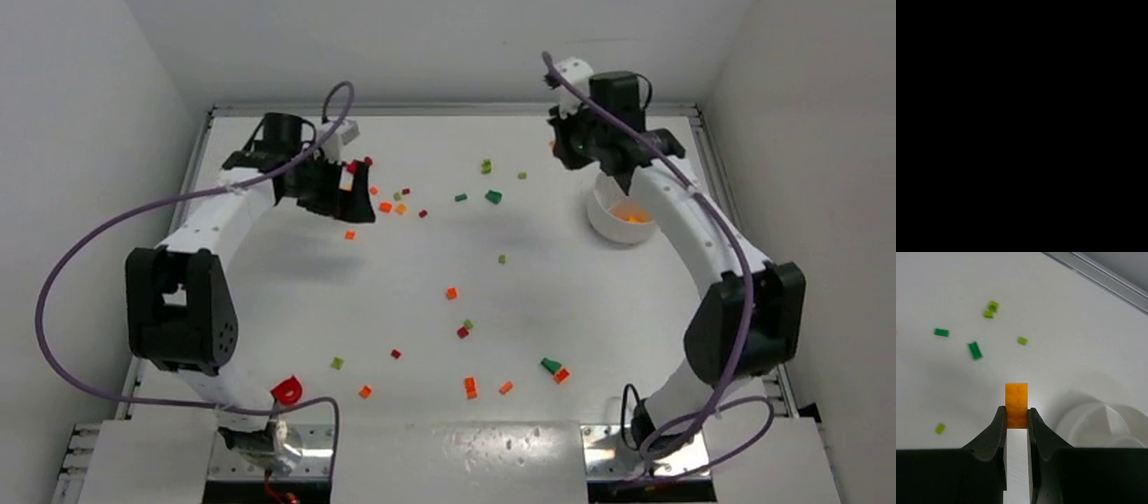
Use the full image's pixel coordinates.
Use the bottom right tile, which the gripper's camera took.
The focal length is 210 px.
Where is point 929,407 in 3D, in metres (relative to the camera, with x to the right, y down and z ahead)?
(-0.158, 0.050, 0.351)

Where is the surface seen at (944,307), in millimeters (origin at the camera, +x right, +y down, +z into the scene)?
(-139, -126, 368)

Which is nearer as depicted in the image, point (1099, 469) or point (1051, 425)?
point (1099, 469)

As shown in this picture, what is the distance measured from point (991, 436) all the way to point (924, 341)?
1.063 ft

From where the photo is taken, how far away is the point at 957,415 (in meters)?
0.36

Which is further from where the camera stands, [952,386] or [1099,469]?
[952,386]

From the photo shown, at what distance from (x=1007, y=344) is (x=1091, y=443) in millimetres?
217

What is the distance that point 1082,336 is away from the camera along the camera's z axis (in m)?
0.40

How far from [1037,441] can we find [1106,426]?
0.25 m

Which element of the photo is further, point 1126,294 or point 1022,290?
point 1126,294

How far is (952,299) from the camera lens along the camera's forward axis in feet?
1.22

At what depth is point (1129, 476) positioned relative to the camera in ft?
0.10

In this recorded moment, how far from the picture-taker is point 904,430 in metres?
0.34

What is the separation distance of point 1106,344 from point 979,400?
0.27 metres

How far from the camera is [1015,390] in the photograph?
0.14 metres

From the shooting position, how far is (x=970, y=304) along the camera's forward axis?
374mm

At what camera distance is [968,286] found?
1.234 feet
